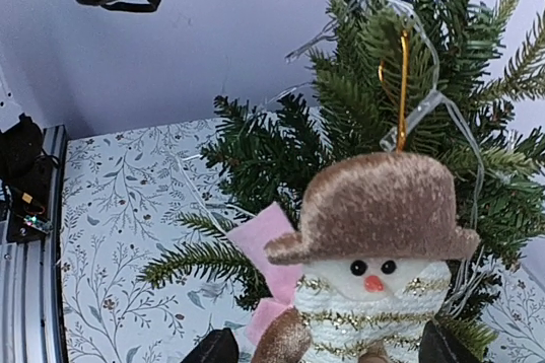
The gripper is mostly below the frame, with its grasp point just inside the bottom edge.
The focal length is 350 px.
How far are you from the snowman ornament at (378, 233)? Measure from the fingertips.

around 3.8cm

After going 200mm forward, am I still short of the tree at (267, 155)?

no

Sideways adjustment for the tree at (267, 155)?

3.3cm to the left

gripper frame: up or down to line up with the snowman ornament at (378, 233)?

up

